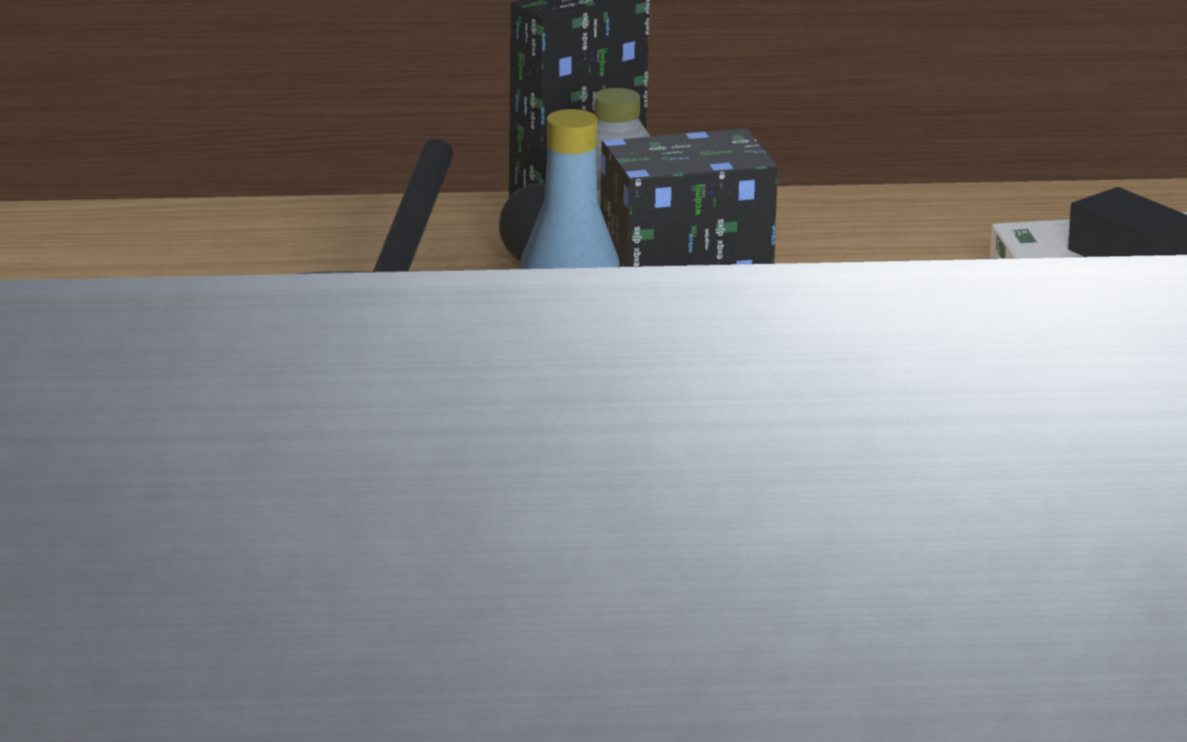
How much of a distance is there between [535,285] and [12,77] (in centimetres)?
307.7

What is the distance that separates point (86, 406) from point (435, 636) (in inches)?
8.97

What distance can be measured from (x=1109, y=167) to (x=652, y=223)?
235.0 cm

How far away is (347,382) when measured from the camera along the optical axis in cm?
246.6

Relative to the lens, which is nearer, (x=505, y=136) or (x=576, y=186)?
(x=576, y=186)

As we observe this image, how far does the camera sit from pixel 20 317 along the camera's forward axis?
7.985 ft

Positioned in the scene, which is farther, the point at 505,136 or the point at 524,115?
the point at 505,136

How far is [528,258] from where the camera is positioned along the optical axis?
2.888 metres

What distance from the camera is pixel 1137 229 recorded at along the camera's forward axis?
3.093m

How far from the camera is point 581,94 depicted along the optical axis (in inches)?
128.06

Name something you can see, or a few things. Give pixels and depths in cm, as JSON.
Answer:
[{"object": "box", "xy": [1125, 226], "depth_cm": 310.0}]

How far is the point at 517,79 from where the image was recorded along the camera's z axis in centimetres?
325.1

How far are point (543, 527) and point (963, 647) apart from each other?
0.241 metres

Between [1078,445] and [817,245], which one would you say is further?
[817,245]

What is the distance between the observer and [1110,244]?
311.5 centimetres

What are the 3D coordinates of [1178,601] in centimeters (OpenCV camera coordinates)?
(31.4, 12.4, 256.4)

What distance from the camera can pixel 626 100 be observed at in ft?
10.331

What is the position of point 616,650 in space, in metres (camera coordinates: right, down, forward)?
(0.012, 0.149, 2.545)
